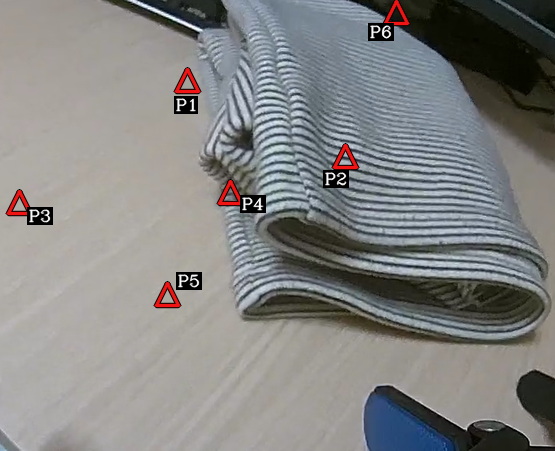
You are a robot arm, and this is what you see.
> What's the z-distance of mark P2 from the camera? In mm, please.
roughly 234mm
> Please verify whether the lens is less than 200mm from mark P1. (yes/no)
no
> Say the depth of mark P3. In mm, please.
roughly 244mm
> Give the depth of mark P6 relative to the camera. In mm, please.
roughly 528mm
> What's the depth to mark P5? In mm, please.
roughly 232mm
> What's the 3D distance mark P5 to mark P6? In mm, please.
roughly 410mm
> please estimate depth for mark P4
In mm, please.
roughly 274mm
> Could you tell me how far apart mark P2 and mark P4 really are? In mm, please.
roughly 65mm
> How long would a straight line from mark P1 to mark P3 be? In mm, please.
roughly 144mm
